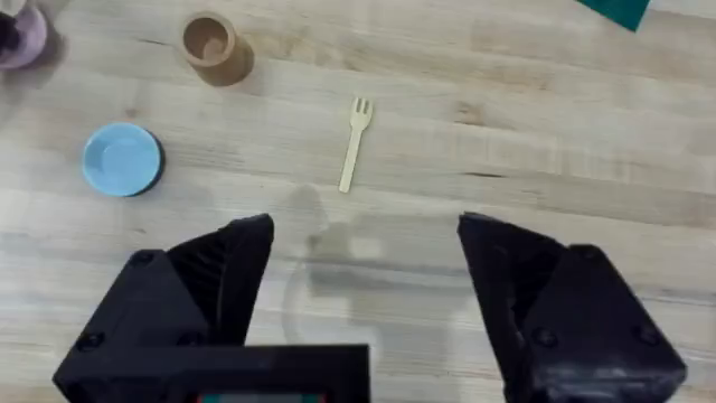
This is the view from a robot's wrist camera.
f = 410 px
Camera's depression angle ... 84°
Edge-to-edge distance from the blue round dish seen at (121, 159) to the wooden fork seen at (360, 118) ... 0.19m
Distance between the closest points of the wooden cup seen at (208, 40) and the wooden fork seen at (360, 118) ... 0.12m
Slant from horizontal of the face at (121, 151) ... 0°
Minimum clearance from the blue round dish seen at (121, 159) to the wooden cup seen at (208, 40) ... 0.08m
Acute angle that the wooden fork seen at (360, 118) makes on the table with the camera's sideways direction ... 81°
